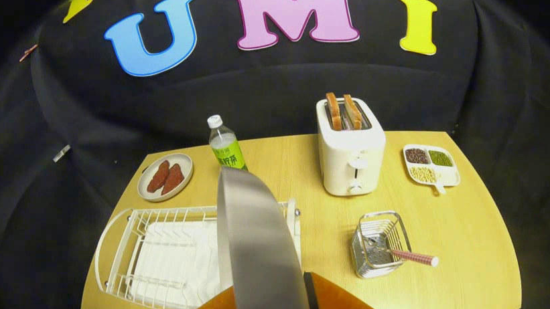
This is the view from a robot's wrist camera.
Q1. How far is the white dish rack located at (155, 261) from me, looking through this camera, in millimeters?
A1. 384 millimeters.

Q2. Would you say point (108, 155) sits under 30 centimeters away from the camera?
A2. No.

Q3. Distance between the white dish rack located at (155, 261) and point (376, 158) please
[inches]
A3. 21.1 inches.

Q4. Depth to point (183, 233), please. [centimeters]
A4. 43.3 centimeters.

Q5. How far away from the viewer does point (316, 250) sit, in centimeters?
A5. 36.7 centimeters.

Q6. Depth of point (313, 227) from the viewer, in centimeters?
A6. 41.2 centimeters.

